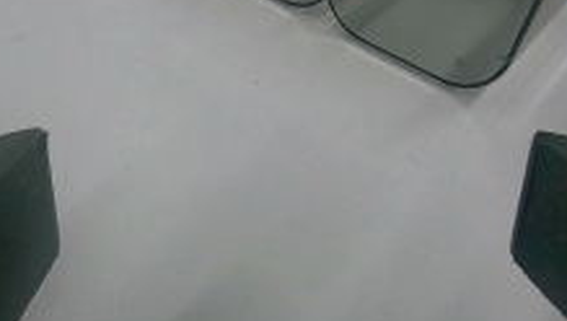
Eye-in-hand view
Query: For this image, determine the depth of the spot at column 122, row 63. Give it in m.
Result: 0.175m
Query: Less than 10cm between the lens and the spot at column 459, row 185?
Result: No
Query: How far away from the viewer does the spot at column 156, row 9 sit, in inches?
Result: 7.7in
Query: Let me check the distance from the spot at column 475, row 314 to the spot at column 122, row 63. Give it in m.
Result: 0.123m
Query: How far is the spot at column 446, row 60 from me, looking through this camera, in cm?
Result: 17.4cm
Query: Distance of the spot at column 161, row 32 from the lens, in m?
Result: 0.186m
